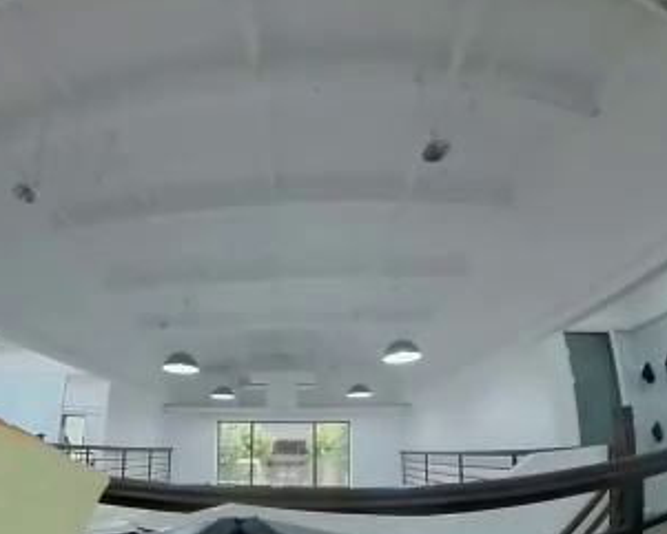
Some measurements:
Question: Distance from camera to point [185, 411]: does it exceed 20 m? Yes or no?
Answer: No

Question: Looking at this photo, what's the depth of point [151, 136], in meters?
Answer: It's about 2.696 m away.

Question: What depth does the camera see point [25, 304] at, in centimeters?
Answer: 389.8 cm from the camera.

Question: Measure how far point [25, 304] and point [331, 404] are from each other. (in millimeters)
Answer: Estimated: 6412 mm.

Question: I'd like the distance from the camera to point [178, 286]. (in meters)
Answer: Point [178, 286] sits about 4.522 m away.

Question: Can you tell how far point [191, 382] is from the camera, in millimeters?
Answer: Close to 6743 mm.

